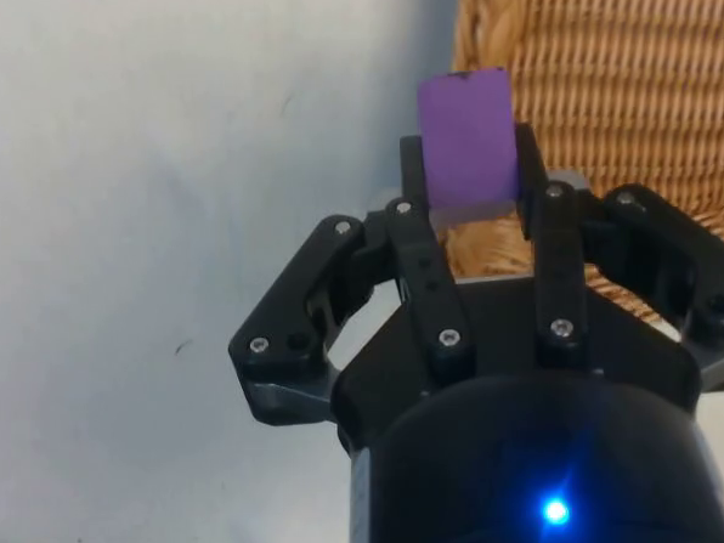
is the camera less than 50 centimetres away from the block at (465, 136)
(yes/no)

yes

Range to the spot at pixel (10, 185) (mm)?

399 millimetres

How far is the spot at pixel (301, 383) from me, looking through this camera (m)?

0.151 metres

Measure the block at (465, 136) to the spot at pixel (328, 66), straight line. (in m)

0.173 metres

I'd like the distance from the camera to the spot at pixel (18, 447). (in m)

0.506 metres

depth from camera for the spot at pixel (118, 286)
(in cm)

43.3 centimetres

